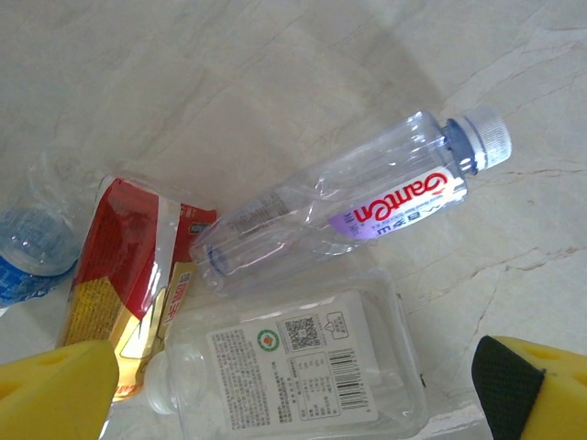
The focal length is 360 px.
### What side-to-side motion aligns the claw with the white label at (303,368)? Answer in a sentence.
The horizontal offset in the image from the tool tip to the white label at (303,368) is 0.5 cm right.

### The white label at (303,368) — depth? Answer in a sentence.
The white label at (303,368) sits 18.8 cm from the camera.

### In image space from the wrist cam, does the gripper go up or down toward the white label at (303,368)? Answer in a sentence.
Seen from the hand camera, aiming at the white label at (303,368) calls for a shift down.

